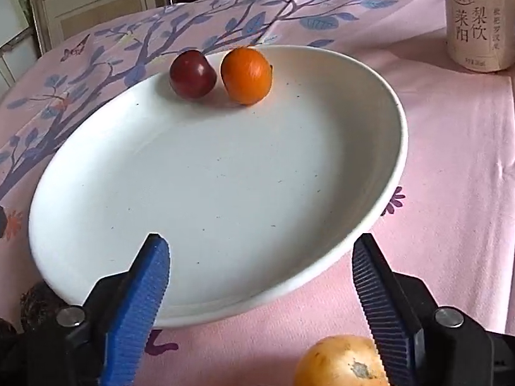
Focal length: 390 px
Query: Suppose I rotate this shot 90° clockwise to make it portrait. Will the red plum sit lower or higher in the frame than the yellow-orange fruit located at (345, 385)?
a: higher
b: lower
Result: a
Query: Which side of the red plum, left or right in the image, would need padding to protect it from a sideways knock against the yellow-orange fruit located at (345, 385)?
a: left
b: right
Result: b
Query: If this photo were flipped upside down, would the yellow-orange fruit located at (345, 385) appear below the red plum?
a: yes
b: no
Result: b
